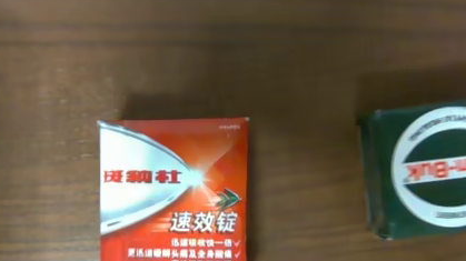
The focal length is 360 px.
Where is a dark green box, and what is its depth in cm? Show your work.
Position in the image: (439, 156)
Edge pixels: (434, 105), (448, 232)
Size in the image = √((448 - 434)² + (232 - 105)²) = 128 px
Real size ≈ 6.0 cm
Distance = focal length × real size / size in the image = 360 × 6.0 / 128 = 16.9 cm
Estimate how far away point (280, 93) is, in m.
0.194
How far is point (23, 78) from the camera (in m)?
0.198
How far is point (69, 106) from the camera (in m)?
0.198
